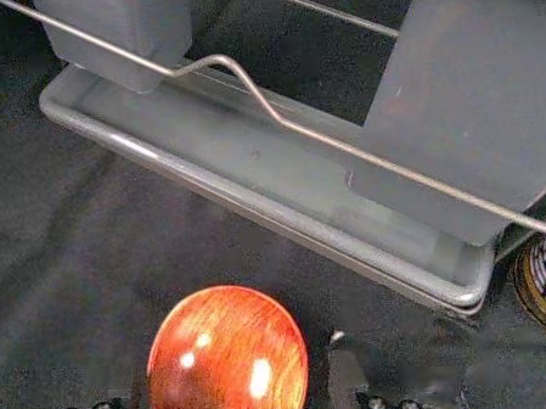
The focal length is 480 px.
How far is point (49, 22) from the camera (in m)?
0.20
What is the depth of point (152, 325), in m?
0.22
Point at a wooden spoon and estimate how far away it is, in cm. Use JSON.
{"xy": [229, 358], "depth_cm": 18.5}
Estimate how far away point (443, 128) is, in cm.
14.6
